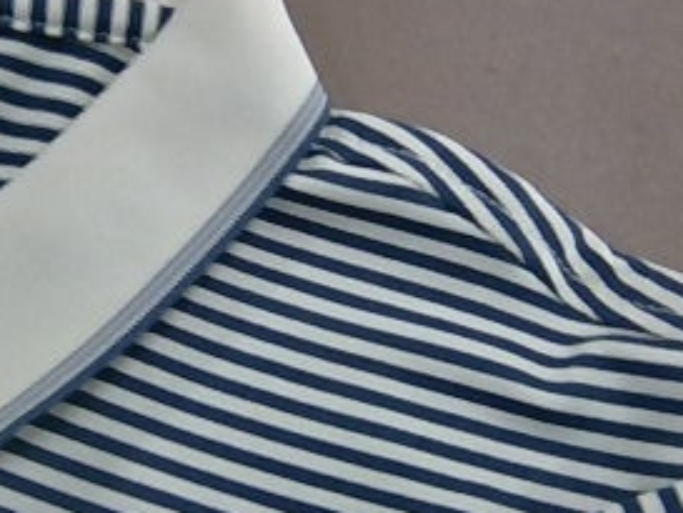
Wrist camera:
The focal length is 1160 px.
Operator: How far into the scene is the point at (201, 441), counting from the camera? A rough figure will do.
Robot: 8 inches
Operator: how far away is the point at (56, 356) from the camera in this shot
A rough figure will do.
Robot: 8 inches
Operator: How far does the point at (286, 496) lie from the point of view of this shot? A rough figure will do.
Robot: 8 inches
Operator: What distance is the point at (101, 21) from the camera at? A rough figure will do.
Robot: 9 inches
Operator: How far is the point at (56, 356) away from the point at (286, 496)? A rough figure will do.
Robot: 2 inches
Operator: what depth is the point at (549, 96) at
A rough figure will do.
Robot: 10 inches
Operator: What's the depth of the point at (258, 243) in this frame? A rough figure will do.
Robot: 9 inches
